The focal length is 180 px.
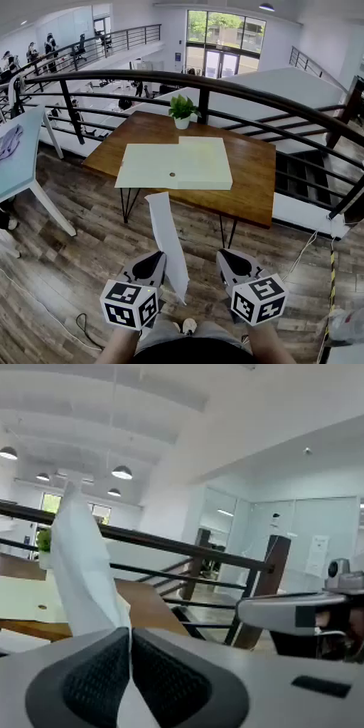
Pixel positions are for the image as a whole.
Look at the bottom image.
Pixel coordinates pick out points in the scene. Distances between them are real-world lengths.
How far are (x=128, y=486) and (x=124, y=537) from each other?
5.413 meters

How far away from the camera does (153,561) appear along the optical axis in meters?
2.708

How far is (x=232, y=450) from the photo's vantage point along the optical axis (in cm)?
241.4

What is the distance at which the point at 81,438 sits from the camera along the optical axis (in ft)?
12.941

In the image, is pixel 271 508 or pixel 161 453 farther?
pixel 161 453

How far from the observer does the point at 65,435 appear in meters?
3.710

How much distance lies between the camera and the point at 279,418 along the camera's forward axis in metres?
1.705

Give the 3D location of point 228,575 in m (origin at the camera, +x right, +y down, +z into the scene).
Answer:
(1.096, 0.684, 4.371)

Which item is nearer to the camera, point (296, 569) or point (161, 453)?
point (296, 569)

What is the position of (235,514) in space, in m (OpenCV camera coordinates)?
(1.304, -0.756, 4.477)

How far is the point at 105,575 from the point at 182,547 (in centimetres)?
105.4

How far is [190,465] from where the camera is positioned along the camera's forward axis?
349.9cm

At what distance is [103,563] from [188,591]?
9.472 feet

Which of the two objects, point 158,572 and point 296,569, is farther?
point 296,569

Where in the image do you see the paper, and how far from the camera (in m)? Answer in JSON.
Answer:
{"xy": [79, 567], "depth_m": 0.113}

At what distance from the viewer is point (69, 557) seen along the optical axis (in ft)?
0.371

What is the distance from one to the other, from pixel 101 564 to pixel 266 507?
4716mm

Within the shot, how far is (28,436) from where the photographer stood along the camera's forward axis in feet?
11.168
